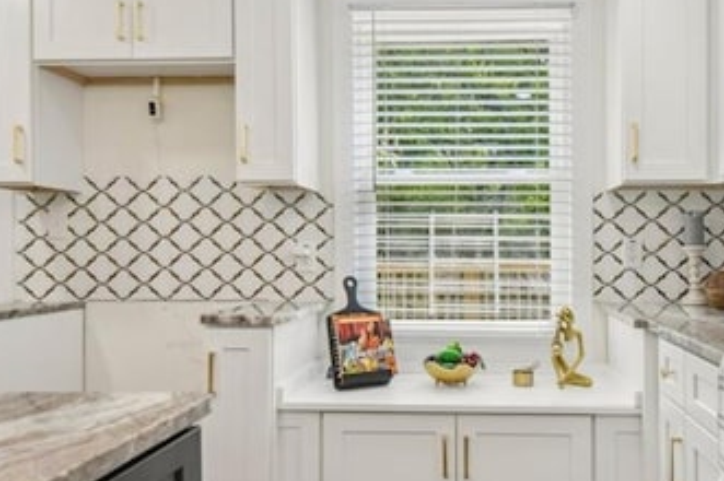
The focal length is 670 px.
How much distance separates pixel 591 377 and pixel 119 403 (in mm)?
2045

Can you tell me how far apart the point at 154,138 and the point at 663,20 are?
2.25 metres

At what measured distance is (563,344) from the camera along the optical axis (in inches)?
106

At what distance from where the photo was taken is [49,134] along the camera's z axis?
3.08 metres

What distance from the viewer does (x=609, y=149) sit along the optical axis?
2745 millimetres

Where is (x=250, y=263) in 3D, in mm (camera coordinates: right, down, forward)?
(-479, 107, 3130)

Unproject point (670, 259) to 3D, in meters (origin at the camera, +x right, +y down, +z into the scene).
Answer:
(1.35, 0.08, 2.76)

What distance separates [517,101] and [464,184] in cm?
44

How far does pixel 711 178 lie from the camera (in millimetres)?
2435

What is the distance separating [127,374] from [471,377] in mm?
1555

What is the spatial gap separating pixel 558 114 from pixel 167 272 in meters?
1.91

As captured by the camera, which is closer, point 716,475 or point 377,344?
point 716,475

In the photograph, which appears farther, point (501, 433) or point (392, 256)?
point (392, 256)

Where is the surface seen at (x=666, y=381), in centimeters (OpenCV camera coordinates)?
(99, 46, 205)

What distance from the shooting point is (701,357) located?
1662 millimetres

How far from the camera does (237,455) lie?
2513 millimetres

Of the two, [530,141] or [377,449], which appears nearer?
[377,449]

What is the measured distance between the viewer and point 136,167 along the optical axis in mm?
3254

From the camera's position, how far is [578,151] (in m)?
2.89

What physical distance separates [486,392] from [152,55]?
1886mm

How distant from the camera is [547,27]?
9.71 ft

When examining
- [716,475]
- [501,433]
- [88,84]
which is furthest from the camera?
[88,84]

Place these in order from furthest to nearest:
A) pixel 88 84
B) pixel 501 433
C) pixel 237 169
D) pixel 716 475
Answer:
pixel 88 84
pixel 237 169
pixel 501 433
pixel 716 475
